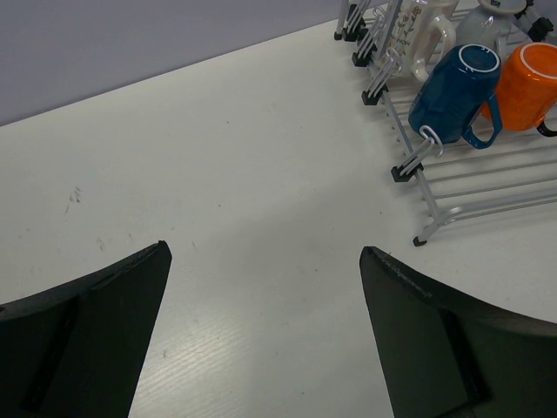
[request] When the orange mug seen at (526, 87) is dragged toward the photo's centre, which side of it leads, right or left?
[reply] left
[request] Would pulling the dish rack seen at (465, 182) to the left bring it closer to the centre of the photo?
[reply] yes
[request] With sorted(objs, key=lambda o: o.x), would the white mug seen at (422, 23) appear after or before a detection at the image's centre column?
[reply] after
